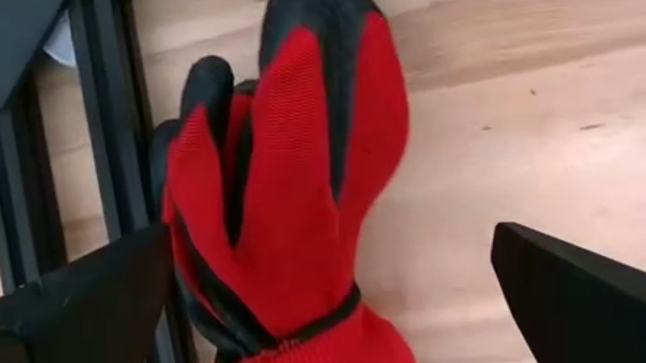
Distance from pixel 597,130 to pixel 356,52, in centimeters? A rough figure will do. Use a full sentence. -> The distance from pixel 356,52 to pixel 597,130 is 10 centimeters.
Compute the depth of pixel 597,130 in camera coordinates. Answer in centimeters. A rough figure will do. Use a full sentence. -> From where the picture was taken, pixel 597,130 is about 18 centimeters away.
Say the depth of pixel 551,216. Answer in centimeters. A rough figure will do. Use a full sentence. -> Relative to the camera, pixel 551,216 sits at a depth of 19 centimeters.
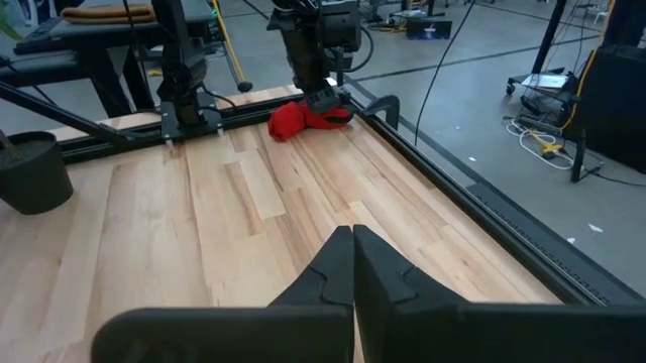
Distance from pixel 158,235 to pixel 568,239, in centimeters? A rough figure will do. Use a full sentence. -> The distance from pixel 568,239 to pixel 158,235 is 178 centimeters.
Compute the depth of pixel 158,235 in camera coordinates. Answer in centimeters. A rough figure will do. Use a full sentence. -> From where the picture was taken, pixel 158,235 is about 49 centimeters away.
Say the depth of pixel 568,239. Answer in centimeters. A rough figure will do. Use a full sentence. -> Relative to the camera, pixel 568,239 sits at a depth of 153 centimeters.
